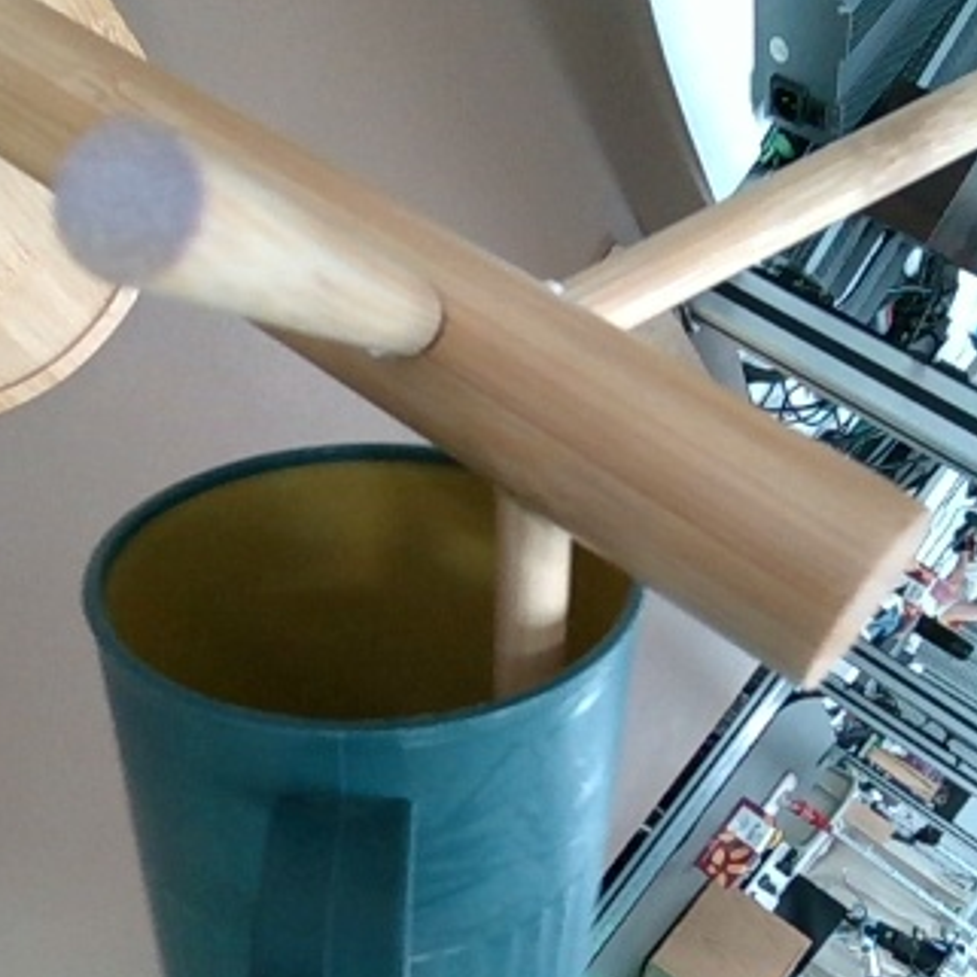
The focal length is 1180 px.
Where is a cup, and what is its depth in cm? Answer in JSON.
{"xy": [369, 835], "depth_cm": 13.9}
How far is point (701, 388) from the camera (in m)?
0.143
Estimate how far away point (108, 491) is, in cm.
47.0
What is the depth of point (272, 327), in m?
0.148
